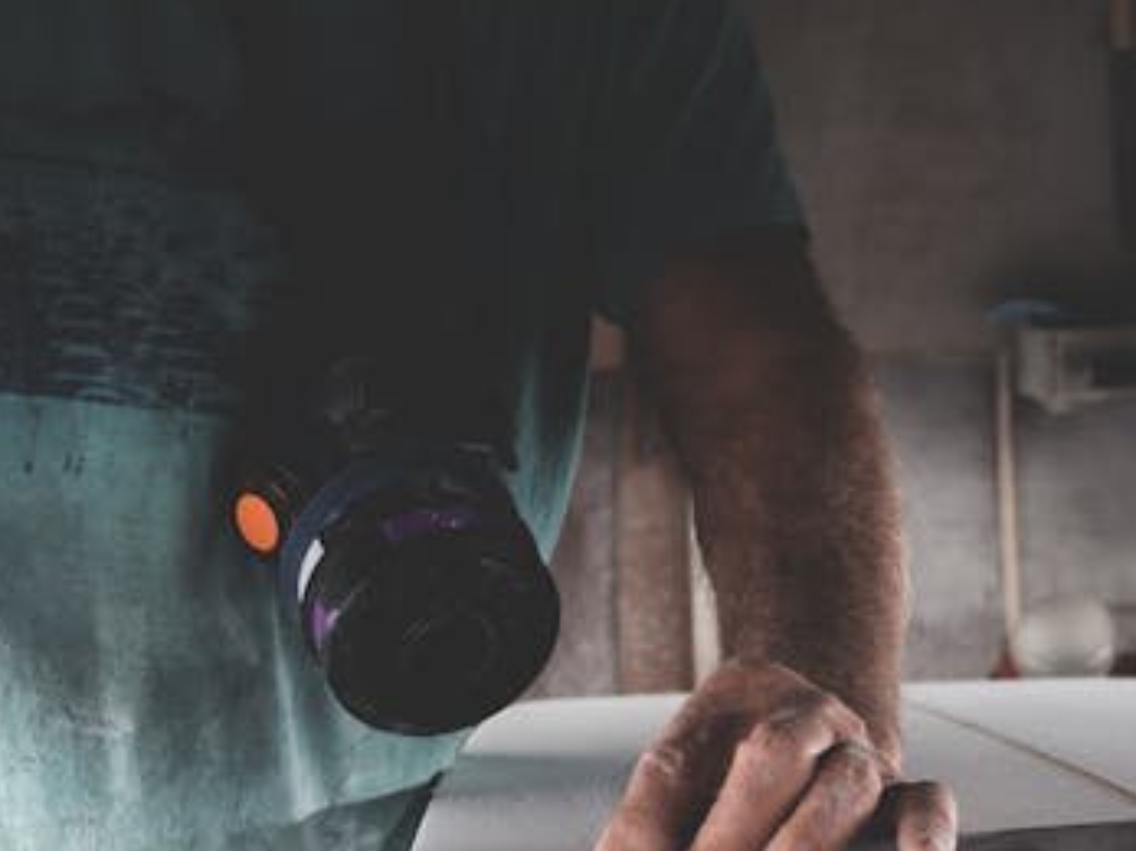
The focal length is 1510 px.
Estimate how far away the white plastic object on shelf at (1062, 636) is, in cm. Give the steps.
Opposite edges: (1008, 639), (1117, 639)
Physical size ~ 18.6 cm
Size in the image = 1117 - 1008 = 109 px
Depth = focal length * physical size / size in the image = 1510 * 18.6 / 109 = 257.7 cm
